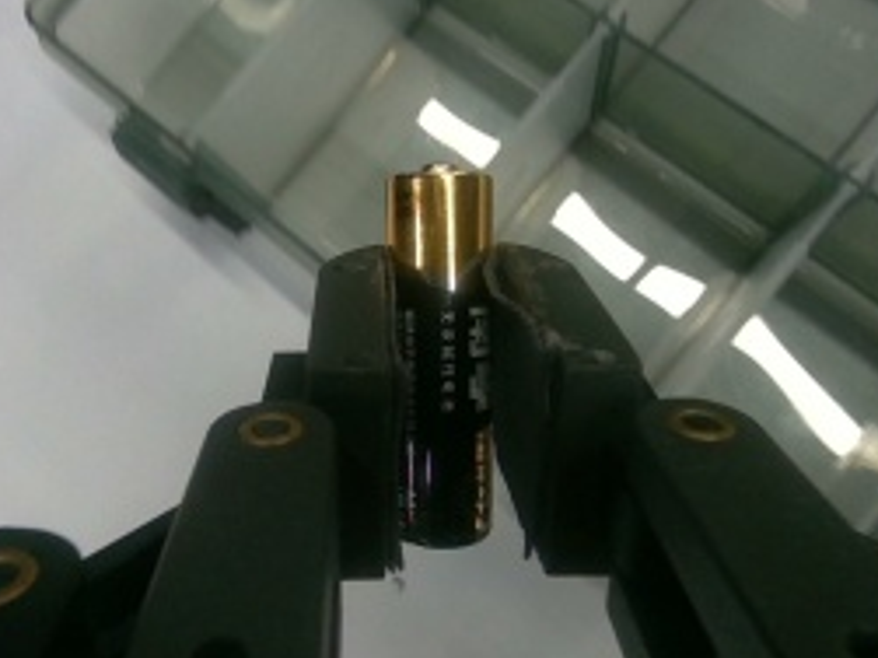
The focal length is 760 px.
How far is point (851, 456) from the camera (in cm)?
15.0
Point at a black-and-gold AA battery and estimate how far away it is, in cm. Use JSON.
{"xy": [439, 208], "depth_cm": 8.6}
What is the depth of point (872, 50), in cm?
15.8
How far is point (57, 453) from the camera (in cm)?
18.0
